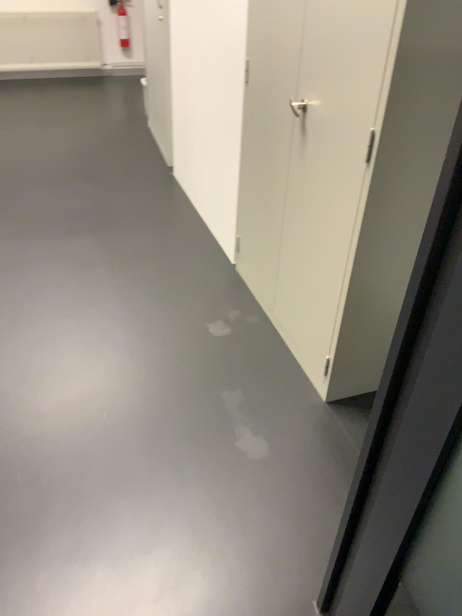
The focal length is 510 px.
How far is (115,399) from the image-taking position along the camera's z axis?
74.8 inches

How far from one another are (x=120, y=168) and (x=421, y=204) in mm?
2716

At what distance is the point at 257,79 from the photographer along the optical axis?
1.95 m

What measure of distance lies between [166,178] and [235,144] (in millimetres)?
1421

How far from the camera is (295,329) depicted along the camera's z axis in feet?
6.58

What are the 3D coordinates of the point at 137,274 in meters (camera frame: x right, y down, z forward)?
(-0.47, -0.14, 2.61)

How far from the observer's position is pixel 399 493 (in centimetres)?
81

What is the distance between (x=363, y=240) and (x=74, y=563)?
123 centimetres

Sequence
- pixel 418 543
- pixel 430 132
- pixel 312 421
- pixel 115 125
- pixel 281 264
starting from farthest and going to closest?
pixel 115 125 → pixel 281 264 → pixel 312 421 → pixel 430 132 → pixel 418 543

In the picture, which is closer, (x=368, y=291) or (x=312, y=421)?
(x=368, y=291)

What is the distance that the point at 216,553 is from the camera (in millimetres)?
1432

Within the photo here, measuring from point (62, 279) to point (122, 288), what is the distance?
317 mm

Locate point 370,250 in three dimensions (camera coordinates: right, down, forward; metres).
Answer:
(0.43, -0.16, 1.59)

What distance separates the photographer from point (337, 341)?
174 cm

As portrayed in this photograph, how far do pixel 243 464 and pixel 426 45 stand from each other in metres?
1.31

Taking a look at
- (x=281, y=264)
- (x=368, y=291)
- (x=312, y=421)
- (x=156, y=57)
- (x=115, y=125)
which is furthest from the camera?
(x=115, y=125)

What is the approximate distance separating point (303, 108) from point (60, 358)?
4.32ft

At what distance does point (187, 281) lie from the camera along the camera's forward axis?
2572mm

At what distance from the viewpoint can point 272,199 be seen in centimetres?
201

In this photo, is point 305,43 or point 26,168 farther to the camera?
point 26,168

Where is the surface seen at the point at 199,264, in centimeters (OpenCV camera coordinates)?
(-16, -19, 270)

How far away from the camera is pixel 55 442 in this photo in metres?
1.72

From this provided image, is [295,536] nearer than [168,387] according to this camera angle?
Yes
